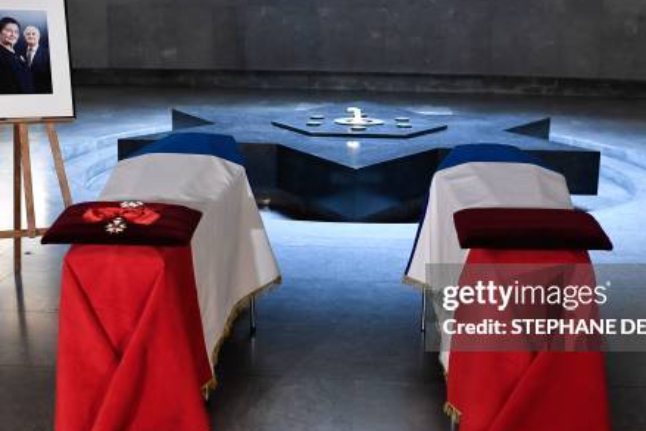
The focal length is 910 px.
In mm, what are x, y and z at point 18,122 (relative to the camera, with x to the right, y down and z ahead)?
(-1403, -427, 4218)

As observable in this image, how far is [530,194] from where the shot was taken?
3190mm

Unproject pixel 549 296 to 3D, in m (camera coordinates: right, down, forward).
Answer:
(0.71, 0.25, 2.82)

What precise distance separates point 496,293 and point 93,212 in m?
1.33

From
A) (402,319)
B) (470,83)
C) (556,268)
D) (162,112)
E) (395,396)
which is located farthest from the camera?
(470,83)

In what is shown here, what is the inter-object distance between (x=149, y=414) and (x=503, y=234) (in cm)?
123

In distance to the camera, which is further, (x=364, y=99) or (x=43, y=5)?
(x=364, y=99)

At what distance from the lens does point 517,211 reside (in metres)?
2.99

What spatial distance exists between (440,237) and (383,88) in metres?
9.63

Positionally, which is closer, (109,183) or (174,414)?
(174,414)

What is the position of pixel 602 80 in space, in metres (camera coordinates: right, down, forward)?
(3.98, -1.93, 12.83)

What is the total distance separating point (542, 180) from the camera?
3.36 metres

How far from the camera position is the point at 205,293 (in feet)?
10.4

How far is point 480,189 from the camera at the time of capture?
3.27m

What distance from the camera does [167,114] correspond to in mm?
10371

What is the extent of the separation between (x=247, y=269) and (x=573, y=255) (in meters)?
1.45

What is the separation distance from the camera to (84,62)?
12821mm

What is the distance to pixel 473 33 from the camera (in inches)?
489

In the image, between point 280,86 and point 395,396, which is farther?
point 280,86

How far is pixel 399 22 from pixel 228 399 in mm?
9839

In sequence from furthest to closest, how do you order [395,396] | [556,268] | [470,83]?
[470,83]
[395,396]
[556,268]

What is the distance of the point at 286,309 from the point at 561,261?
1.70 meters

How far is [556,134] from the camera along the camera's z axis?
9.48 m
